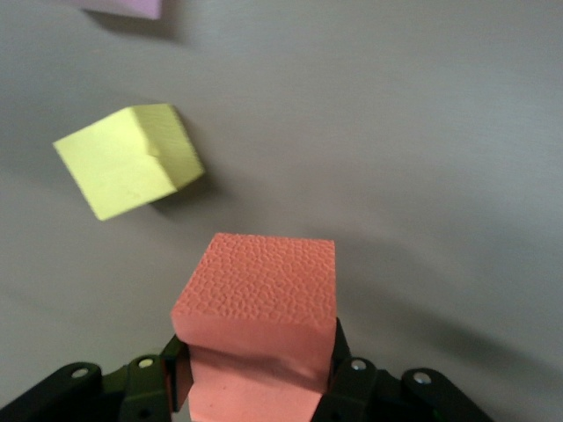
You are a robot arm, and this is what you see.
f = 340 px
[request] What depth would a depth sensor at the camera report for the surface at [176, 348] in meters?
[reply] approx. 0.126 metres
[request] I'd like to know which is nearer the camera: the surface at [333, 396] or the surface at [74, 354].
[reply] the surface at [333, 396]
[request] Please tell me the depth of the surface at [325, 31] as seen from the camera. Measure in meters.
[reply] approx. 0.236 metres
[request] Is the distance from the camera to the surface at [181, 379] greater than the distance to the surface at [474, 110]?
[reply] no
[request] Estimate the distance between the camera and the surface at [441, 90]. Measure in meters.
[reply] approx. 0.240 metres
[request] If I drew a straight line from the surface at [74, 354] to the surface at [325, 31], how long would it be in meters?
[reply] approx. 0.398 metres
